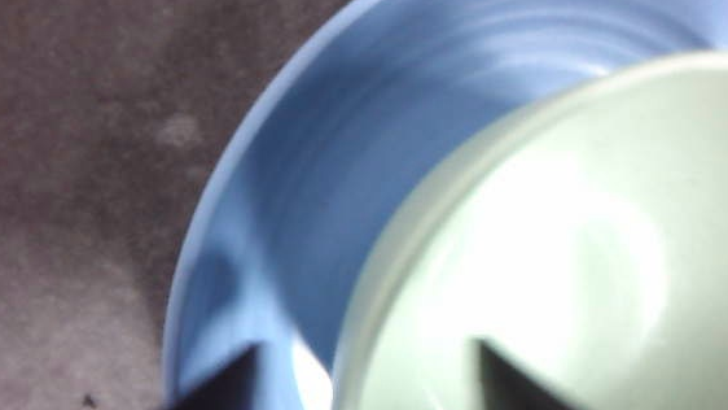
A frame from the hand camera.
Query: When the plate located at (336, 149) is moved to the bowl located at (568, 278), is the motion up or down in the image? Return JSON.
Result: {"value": "down"}
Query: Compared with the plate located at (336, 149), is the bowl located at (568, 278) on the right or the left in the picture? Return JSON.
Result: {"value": "right"}
